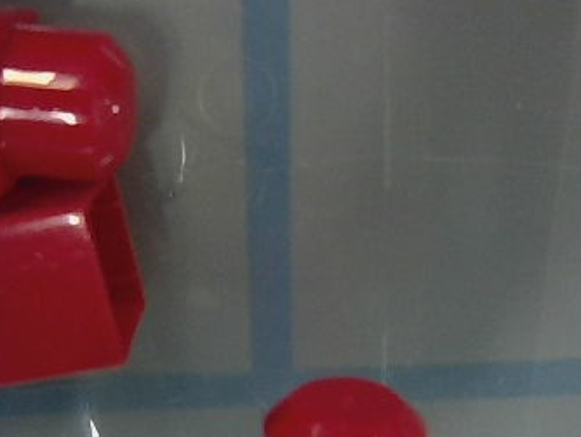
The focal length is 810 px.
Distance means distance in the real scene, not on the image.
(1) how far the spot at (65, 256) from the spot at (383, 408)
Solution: 60 mm.
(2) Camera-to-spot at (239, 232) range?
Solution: 179 mm.
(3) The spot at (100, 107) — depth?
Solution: 144 mm.
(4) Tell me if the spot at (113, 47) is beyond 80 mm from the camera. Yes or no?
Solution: Yes.
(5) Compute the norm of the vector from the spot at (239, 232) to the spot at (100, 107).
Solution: 47 mm.
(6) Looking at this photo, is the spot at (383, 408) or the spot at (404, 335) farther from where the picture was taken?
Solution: The spot at (404, 335).
